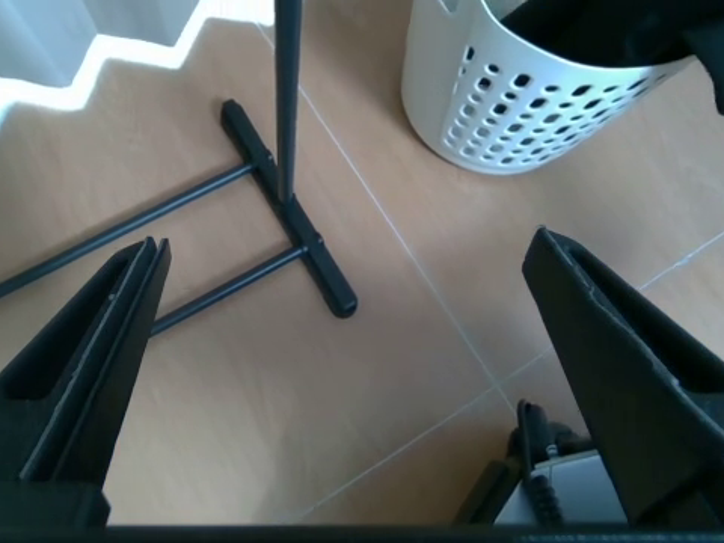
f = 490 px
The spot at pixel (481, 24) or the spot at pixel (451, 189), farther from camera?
the spot at pixel (451, 189)

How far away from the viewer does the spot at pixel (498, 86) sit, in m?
about 0.611 m

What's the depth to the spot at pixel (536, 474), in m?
about 0.495 m

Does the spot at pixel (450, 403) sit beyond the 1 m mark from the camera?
no

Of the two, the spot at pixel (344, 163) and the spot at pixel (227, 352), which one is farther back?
the spot at pixel (344, 163)

